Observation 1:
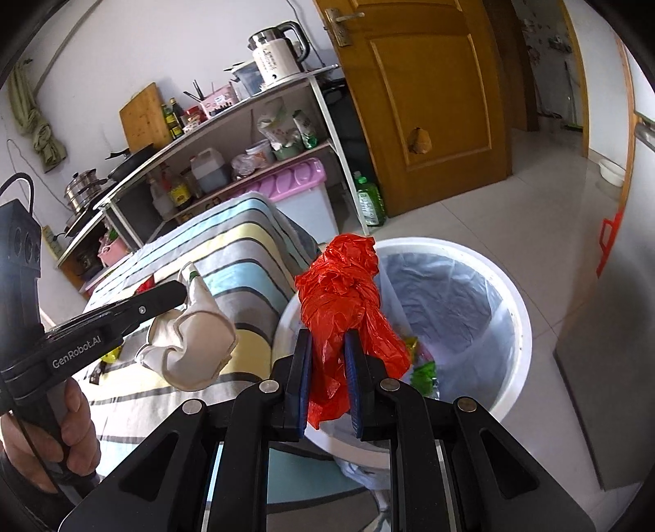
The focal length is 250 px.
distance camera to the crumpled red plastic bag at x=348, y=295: 13cm.
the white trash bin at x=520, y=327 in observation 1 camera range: 16cm.
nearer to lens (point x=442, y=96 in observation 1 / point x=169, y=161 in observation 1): Point x=442, y=96 in observation 1.
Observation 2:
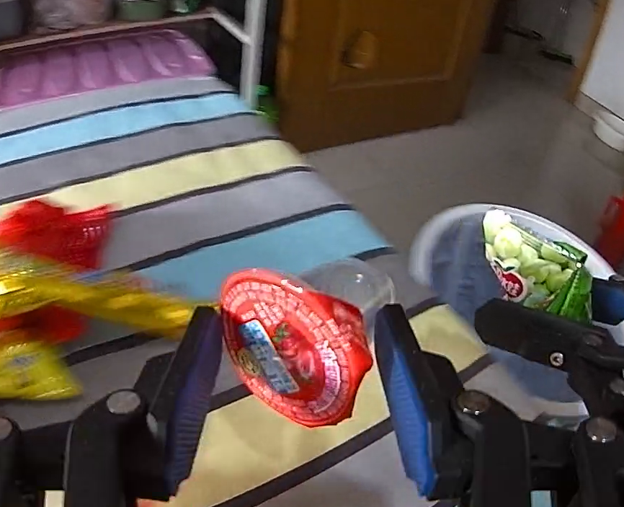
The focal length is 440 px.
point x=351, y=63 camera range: 118cm.
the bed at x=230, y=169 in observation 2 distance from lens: 35cm.
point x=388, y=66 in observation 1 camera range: 70cm.
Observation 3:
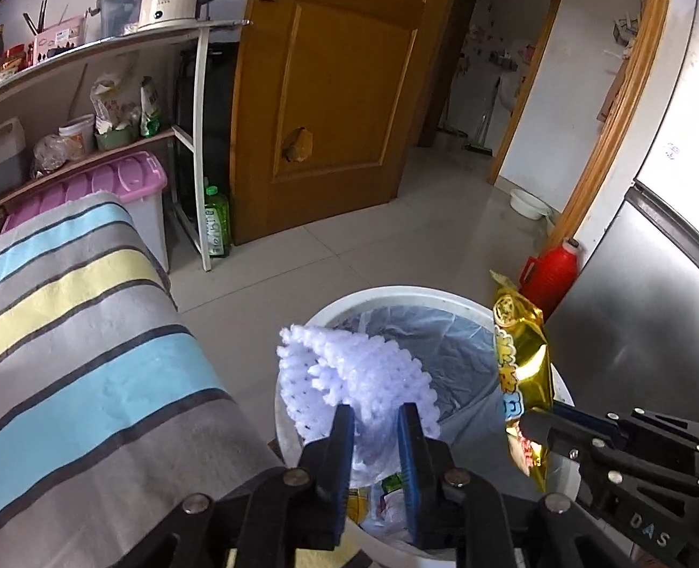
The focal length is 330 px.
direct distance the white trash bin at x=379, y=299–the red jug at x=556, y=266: 81cm.
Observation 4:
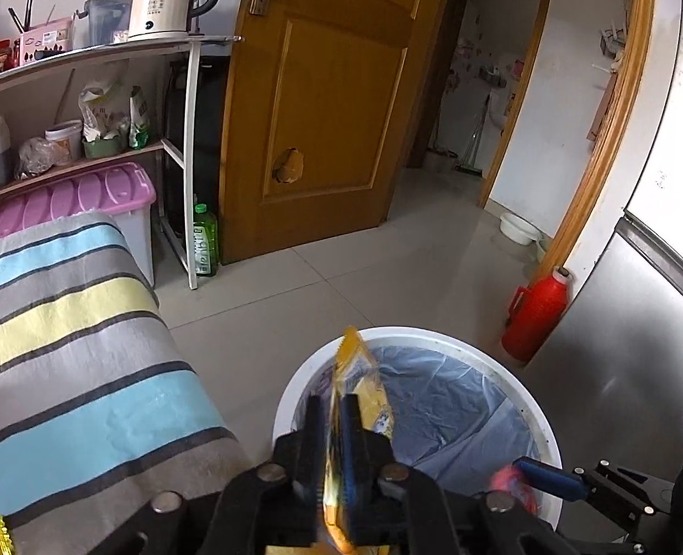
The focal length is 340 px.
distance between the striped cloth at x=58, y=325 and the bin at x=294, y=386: 18cm.
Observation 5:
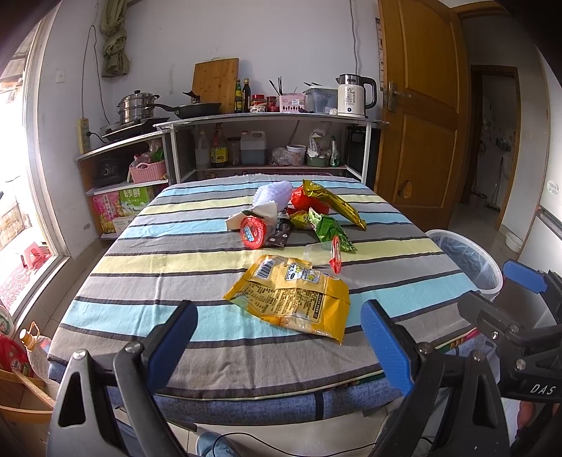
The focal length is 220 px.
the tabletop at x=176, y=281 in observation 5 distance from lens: 25cm.
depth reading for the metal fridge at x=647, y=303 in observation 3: 37cm.
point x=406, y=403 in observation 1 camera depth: 7cm.
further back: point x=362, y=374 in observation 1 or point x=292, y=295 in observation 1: Point x=292, y=295 in observation 1.
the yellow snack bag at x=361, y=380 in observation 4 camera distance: 15cm.
